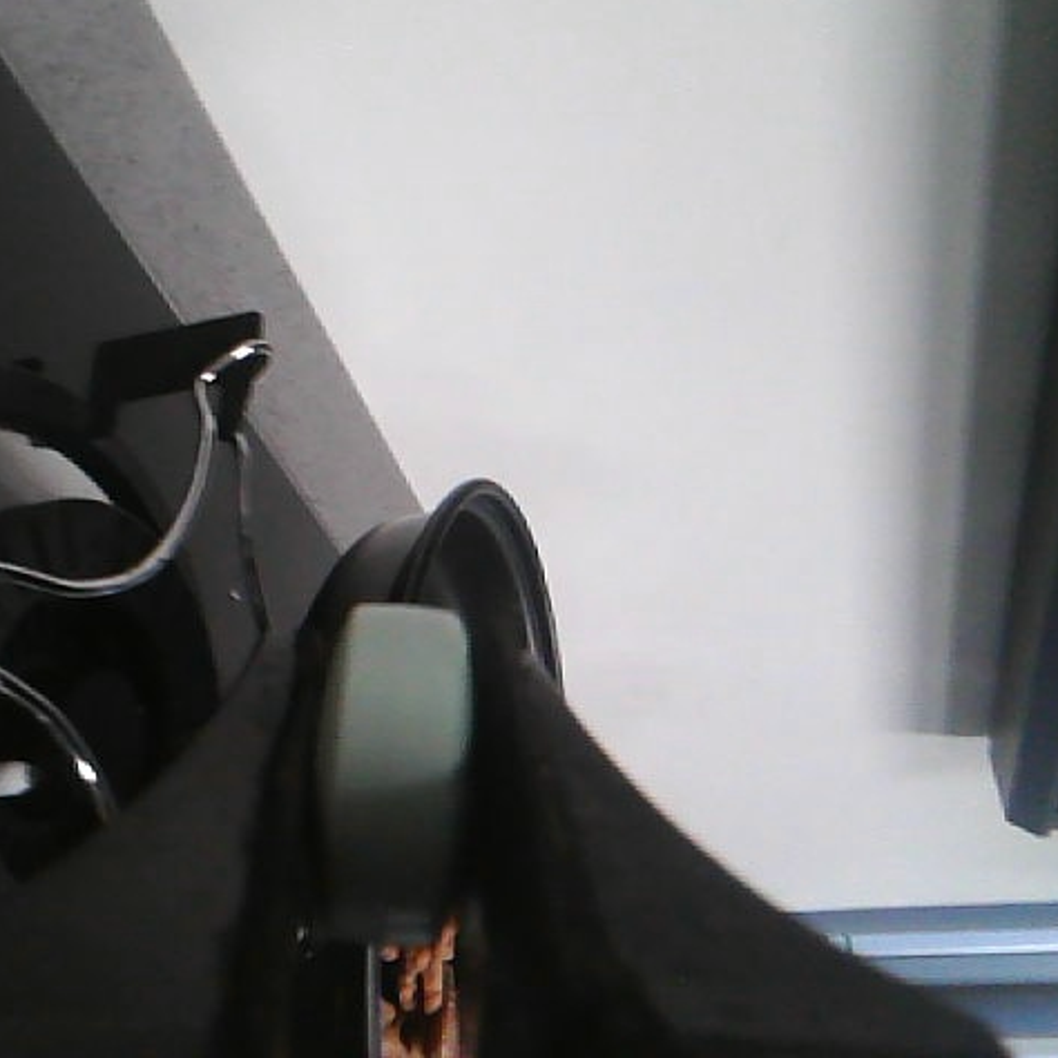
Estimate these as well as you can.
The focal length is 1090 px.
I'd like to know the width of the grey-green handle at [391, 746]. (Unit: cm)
Roughly 1.4 cm.

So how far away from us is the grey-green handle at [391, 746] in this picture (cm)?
Roughly 10.3 cm.

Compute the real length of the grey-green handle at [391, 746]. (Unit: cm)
Roughly 3.3 cm.

